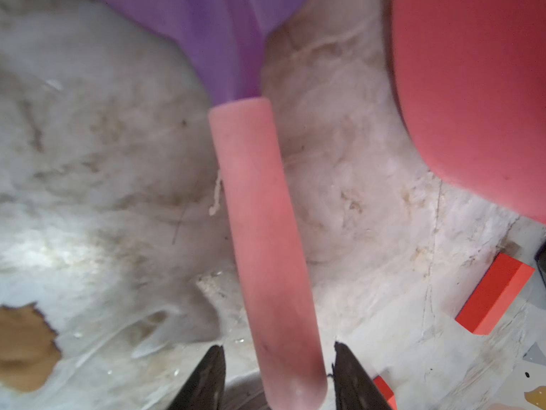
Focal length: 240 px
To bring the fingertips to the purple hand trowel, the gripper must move 1.4cm left, 10.0cm up and 0.9cm forward.
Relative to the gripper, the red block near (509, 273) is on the right.
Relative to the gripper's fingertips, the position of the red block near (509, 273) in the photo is higher.
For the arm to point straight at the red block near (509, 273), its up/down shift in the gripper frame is 2.2cm down.
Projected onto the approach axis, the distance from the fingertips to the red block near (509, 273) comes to 7.6cm.
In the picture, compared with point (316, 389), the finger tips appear higher.
